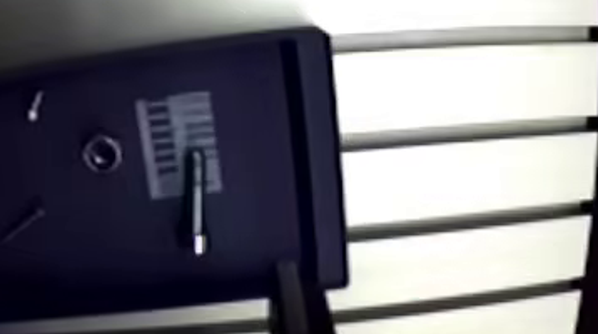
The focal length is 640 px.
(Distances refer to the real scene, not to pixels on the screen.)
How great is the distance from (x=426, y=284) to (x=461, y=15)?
148 millimetres

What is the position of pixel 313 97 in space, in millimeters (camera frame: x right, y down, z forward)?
(6, -31, 285)

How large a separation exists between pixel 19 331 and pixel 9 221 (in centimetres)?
7.3

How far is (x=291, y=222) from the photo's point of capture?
1.065 feet

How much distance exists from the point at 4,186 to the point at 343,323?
0.199m

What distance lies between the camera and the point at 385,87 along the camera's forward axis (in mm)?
315

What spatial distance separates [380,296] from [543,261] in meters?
0.101

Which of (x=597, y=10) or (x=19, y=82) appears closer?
(x=19, y=82)

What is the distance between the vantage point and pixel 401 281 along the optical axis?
1.146ft

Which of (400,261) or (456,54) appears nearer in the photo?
(456,54)

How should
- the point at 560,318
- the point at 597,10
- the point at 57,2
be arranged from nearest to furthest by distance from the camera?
the point at 57,2 → the point at 597,10 → the point at 560,318

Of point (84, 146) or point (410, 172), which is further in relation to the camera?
point (410, 172)

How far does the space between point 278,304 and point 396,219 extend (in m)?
0.201

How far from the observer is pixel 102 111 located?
11.72 inches

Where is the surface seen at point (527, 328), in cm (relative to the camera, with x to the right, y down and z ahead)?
(14.2, 9.7, 36.9)

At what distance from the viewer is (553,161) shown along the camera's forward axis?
33.7 cm

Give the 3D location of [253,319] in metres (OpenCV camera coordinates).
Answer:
(-0.025, 0.087, 0.357)

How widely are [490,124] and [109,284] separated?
8.67 inches

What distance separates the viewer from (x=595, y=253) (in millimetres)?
1396

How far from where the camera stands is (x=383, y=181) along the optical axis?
0.330m

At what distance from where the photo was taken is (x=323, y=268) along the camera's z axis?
0.312 metres

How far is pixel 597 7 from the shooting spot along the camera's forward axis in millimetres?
313

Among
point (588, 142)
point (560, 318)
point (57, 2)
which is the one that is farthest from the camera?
point (560, 318)
